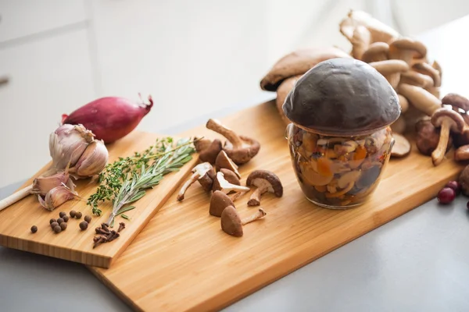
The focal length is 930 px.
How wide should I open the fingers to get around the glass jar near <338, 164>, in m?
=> 0.089
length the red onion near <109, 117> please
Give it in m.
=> 0.099
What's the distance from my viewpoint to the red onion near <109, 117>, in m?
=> 1.039
